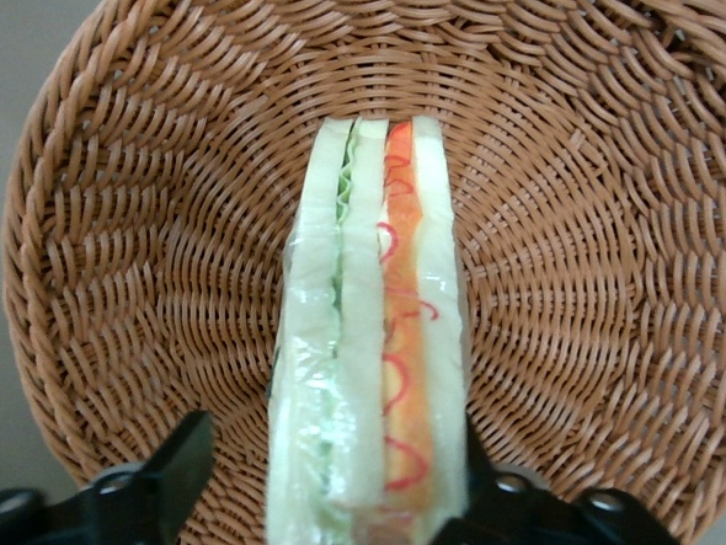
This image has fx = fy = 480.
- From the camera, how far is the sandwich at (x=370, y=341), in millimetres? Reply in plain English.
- Roughly 129 mm from the viewpoint.
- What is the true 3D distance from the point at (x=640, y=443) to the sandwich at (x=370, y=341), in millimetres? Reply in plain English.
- My estimate is 149 mm.
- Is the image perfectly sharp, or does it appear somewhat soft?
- The image appears somewhat soft, with fine details slightly blurred.
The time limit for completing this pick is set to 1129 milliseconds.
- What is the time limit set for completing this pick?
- The time limit is set to 1129 milliseconds.
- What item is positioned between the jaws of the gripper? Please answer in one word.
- Sandwich
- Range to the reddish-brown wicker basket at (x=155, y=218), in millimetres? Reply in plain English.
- Maybe 210 mm.
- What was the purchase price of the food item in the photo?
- The purchase price cannot be determined from the photo.
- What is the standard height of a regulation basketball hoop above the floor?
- A regulation basketball hoop stands 10 feet, or approximately 3.05 metres, above the floor.
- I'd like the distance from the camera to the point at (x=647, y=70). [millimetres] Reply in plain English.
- About 167 mm from the camera.
